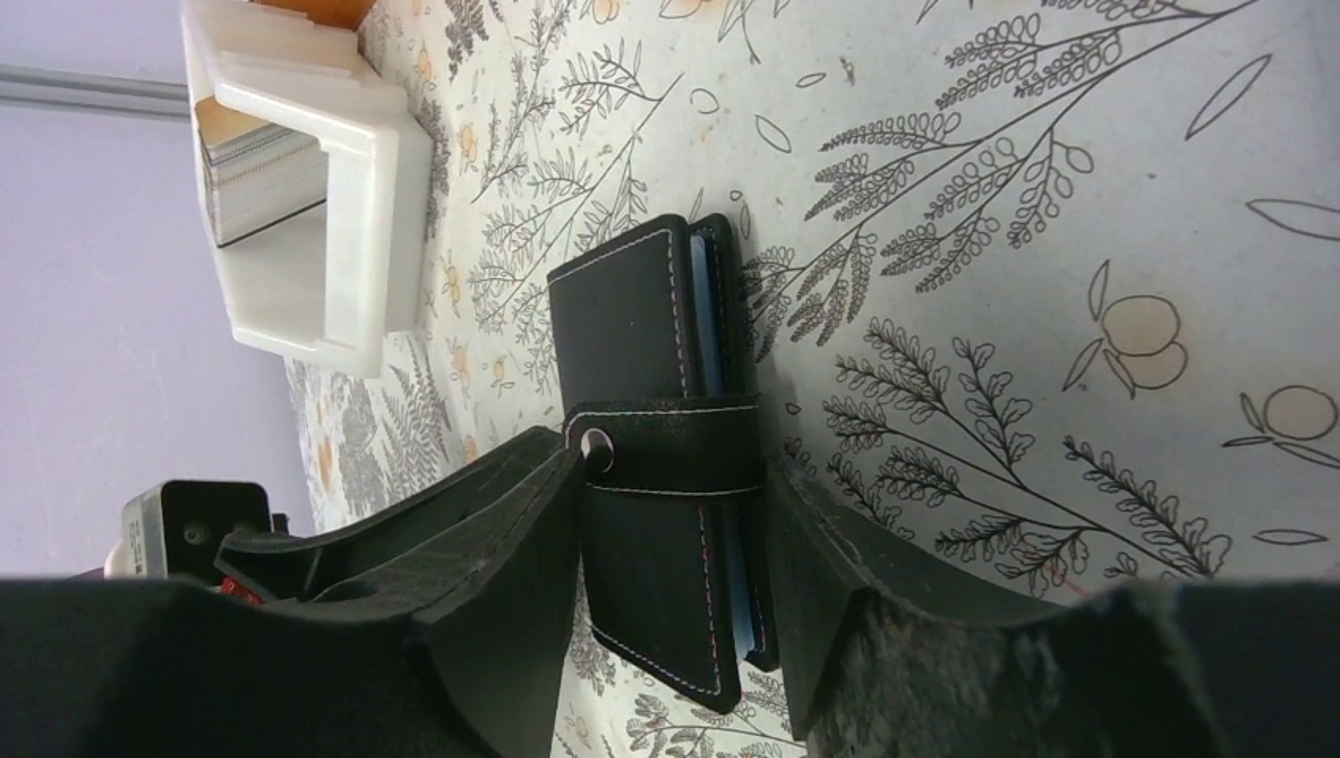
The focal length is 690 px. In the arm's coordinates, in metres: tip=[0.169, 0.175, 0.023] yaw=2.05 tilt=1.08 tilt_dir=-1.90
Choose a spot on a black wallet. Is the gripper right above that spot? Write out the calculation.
Black wallet: pixel (643, 307)
Spot straight below the gripper: (672, 470)
Gap right in the image ~ -0.011 m
Gap up in the image ~ 0.035 m
Image right, in the arm's axes = (cos(yaw), sin(yaw)) = (cos(2.05), sin(2.05)) = (-0.461, 0.887)
Image up, in the arm's axes = (-sin(yaw), cos(yaw)) = (-0.887, -0.461)
Move = gap right * image right + gap up * image up = -0.011 * (-0.461, 0.887) + 0.035 * (-0.887, -0.461) = (-0.026, -0.026) m
New position = tip + move = (0.169, 0.175) + (-0.026, -0.026) = (0.143, 0.149) m
Length of the move = sqrt((-0.026)**2 + (-0.026)**2) = 0.037 m
Lined up (within 0.02 m)? 0.037 >= 0.02, so no
